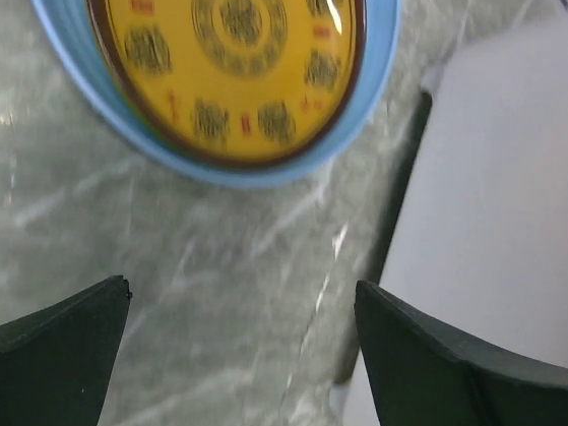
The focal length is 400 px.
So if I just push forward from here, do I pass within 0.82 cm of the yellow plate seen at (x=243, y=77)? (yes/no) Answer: No.
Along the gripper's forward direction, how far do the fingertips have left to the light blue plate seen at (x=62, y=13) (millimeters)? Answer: Approx. 92 mm.
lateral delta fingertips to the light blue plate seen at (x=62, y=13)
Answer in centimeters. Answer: 8 cm left.
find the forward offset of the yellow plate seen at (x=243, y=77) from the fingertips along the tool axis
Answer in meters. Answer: Approx. 0.12 m.
